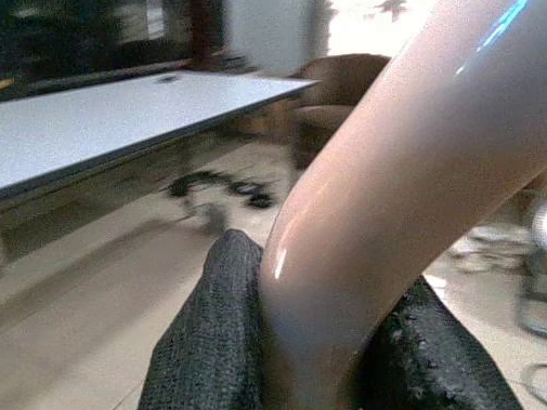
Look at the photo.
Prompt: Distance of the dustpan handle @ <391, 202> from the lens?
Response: Estimated at 2.4 inches.

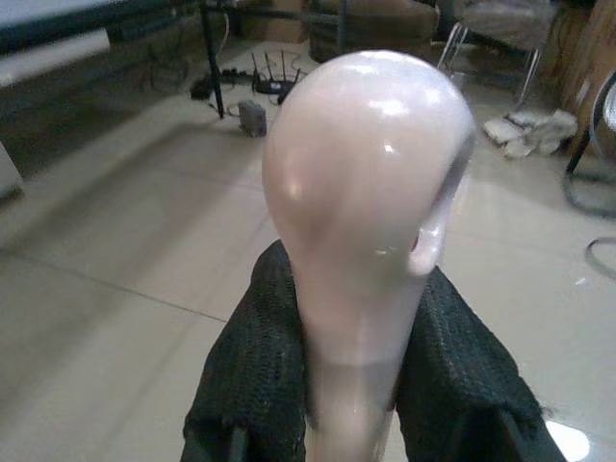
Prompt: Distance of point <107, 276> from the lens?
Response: Estimated at 37.0 inches.

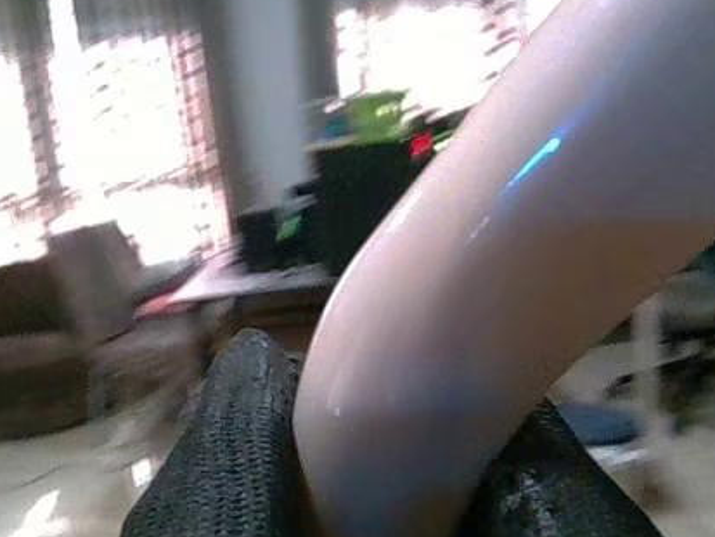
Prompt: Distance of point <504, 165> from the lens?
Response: Estimated at 2.5 inches.

